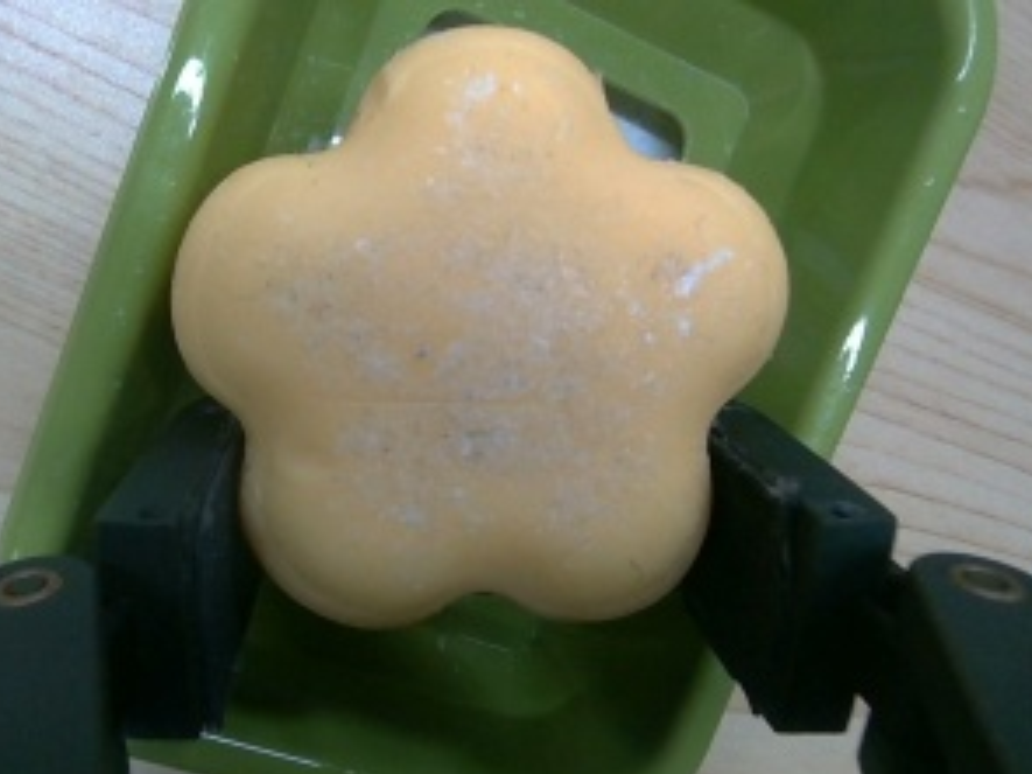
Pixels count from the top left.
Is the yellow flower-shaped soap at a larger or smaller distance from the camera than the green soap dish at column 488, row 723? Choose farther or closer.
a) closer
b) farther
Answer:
a)
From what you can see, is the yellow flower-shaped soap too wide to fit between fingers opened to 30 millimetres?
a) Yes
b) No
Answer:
a)
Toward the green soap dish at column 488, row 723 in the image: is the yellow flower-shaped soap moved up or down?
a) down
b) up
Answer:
a)
